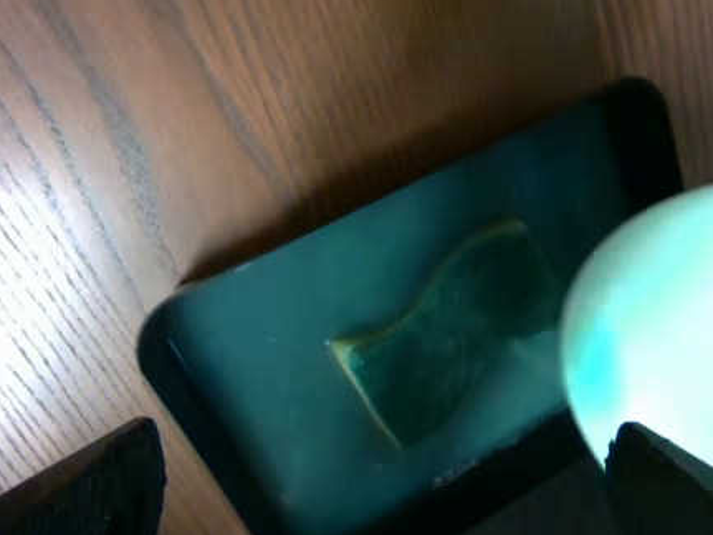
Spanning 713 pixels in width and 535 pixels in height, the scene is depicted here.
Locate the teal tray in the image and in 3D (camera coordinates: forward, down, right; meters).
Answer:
[267, 408], at (0.280, 0.072, -0.046)

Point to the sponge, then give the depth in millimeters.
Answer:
[430, 340], 295 millimeters

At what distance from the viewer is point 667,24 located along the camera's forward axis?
0.946 feet

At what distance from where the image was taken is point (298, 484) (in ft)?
0.971

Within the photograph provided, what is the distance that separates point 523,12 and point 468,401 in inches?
8.40

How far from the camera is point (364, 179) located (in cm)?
26.6

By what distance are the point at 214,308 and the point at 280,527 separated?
0.426 feet

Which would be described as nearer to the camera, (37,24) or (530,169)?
(37,24)

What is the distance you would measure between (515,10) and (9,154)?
24.0 centimetres

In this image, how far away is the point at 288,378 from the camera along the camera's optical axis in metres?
0.279

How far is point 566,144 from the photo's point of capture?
0.940ft

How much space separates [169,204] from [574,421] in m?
0.258

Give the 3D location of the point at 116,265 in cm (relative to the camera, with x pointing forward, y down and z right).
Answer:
(24.7, -0.1, -10.8)

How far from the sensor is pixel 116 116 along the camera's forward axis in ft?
0.761

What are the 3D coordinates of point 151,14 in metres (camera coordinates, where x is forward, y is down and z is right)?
(0.225, -0.105, -0.085)

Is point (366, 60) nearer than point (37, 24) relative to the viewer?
No

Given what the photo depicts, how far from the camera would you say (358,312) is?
0.280 metres

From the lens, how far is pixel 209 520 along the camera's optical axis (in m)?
0.289

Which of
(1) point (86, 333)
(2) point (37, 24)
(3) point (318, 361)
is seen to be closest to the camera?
(2) point (37, 24)
